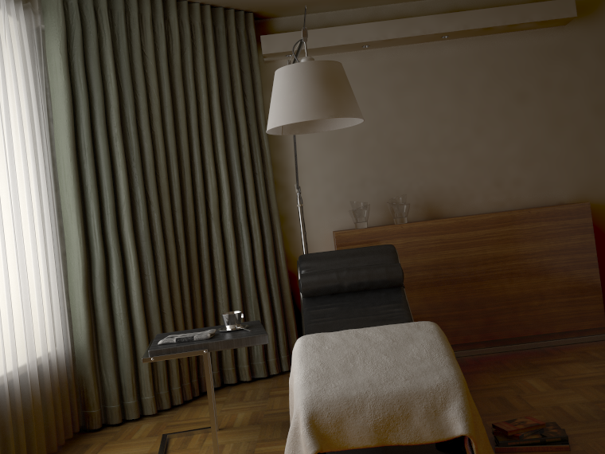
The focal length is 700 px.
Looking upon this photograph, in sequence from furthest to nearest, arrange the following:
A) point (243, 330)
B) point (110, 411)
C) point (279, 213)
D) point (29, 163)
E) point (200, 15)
point (279, 213) → point (200, 15) → point (110, 411) → point (29, 163) → point (243, 330)

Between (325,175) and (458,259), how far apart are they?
1125mm

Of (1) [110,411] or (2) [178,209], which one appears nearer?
(1) [110,411]

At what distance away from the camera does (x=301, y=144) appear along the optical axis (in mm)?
5031

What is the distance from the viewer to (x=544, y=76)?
197 inches

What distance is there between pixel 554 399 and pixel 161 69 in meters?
2.87

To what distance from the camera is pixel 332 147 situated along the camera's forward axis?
5025 millimetres

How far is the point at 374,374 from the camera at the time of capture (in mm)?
2604

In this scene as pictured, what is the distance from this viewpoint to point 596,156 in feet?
16.4

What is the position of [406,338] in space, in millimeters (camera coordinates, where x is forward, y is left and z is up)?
(2801, -411, -441)

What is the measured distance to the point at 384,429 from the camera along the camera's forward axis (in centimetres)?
247

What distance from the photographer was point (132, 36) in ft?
13.5

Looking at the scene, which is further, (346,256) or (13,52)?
(346,256)

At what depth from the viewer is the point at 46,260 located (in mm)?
3603

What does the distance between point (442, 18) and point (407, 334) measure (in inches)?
108

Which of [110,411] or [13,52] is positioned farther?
[110,411]

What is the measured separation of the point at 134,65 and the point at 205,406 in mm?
2032

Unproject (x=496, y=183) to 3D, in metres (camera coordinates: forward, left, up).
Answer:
(5.01, -1.39, 0.31)

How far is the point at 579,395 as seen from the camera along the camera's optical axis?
11.2ft

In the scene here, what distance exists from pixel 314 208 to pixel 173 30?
1568mm

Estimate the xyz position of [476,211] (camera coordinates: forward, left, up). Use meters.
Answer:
(5.01, -1.24, 0.11)

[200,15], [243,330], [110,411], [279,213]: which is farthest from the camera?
[279,213]

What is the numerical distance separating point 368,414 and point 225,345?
0.84 meters
